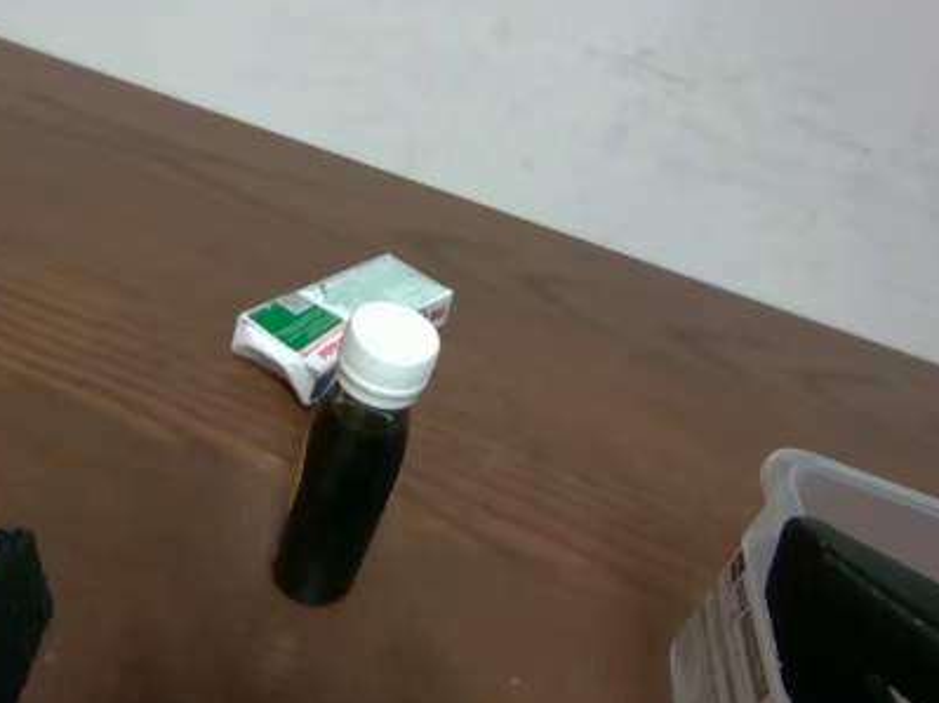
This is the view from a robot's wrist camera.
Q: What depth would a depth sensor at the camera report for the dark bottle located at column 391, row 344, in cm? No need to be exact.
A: About 23 centimeters
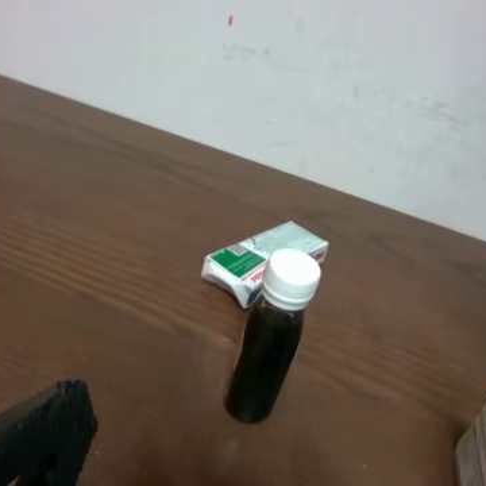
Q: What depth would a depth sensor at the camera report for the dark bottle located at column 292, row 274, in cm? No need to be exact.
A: About 23 centimeters
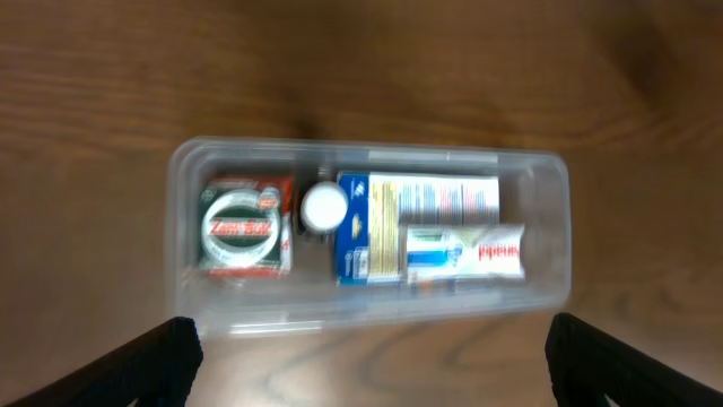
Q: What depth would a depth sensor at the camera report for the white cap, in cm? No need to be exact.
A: About 27 centimeters
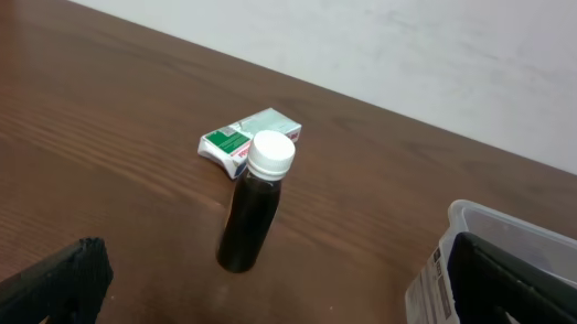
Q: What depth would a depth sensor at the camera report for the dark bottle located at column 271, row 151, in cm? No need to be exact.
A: About 23 centimeters
